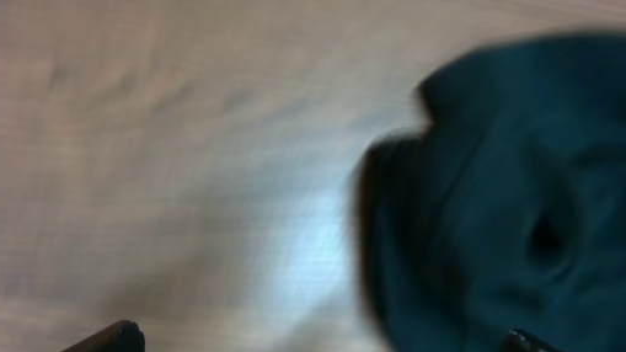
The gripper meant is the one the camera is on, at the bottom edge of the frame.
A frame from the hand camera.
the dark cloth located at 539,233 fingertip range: 7.6 inches
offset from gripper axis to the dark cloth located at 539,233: right: 5.1 inches; down: 1.9 inches
